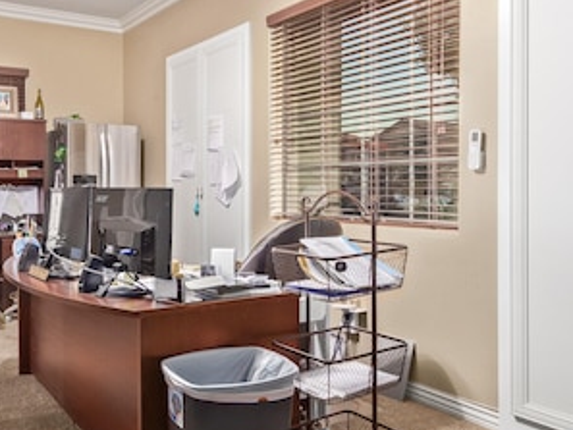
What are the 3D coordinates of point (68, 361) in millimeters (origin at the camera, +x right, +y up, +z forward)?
(-1044, -700, 2679)

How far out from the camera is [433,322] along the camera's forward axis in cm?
331

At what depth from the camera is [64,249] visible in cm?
275

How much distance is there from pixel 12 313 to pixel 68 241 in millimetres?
2606

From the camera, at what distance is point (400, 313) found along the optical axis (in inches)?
137

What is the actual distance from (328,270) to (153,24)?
14.5 ft

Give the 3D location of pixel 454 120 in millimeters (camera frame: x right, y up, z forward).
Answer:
(815, 487, 3185)

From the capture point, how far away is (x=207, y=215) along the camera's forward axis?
4.90 m

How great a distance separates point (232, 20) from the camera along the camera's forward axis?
464 cm

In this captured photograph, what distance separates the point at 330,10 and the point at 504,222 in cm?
175

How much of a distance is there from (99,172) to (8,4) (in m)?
1.92

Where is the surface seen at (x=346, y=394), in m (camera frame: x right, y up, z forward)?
(0.18, -0.61, 2.10)

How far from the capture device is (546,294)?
2827mm

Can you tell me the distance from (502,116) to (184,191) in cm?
298

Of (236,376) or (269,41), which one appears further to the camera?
(269,41)

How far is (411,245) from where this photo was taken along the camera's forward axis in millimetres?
3384

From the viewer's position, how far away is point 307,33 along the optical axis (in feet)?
13.1

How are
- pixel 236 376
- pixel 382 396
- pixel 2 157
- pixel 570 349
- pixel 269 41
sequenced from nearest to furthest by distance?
1. pixel 236 376
2. pixel 570 349
3. pixel 382 396
4. pixel 269 41
5. pixel 2 157

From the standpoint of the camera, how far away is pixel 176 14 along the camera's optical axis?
211 inches

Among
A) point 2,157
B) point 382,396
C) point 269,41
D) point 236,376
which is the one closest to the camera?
point 236,376

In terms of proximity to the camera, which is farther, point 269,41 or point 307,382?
point 269,41

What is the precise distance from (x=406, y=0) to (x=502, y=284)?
1585 millimetres
